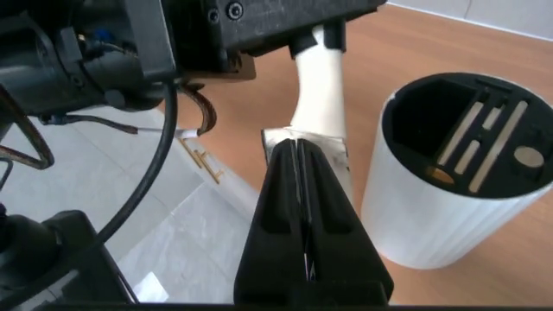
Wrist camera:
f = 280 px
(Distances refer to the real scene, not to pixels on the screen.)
Euclidean the spot at <225, 263>–the spot at <367, 148>: 101.9 cm
Euclidean the spot at <399, 57>–the spot at <388, 23>: 14.4 cm
Euclidean the spot at <216, 138>–the spot at <460, 113>: 44.0 cm
